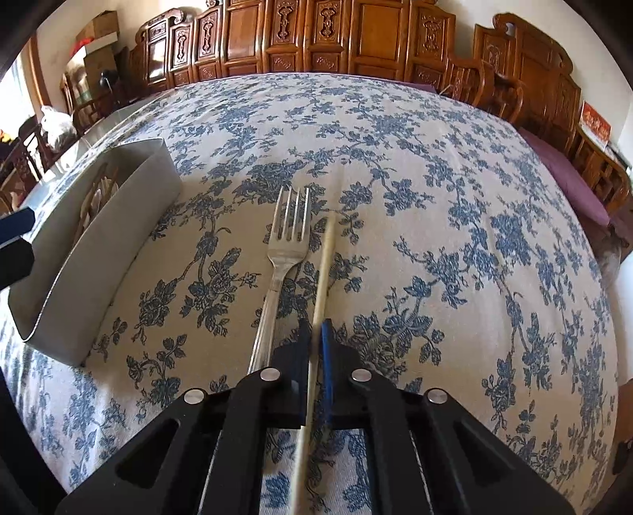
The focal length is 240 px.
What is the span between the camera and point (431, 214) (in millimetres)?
181

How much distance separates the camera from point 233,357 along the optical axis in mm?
122

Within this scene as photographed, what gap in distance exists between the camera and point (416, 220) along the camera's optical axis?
0.176 meters

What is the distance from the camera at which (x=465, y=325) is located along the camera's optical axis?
0.129 metres

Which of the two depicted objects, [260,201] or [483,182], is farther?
[483,182]

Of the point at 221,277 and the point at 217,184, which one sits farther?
the point at 217,184

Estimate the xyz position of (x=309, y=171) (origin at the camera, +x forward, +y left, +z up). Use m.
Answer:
(0.210, 0.005, 0.087)

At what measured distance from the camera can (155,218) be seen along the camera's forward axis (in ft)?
0.575

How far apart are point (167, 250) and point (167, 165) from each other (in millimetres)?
78

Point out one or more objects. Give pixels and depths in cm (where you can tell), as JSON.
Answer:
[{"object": "purple cushion", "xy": [570, 178]}, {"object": "steel fork", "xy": [283, 254], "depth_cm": 15.7}, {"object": "blue-flowered cloth", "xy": [435, 198], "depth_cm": 19.2}, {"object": "pale chopstick", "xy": [325, 262], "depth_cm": 15.2}]

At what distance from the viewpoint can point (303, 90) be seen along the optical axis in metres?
0.371

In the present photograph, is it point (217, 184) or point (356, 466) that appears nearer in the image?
point (356, 466)

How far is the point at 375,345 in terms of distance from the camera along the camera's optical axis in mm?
125

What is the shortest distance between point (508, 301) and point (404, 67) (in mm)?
1169

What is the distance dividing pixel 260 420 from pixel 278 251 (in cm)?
11.4

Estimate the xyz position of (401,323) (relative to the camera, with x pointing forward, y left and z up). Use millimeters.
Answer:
(132, -50, -32)

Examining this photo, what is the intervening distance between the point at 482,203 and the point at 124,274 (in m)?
0.326

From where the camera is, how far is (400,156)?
0.229 metres
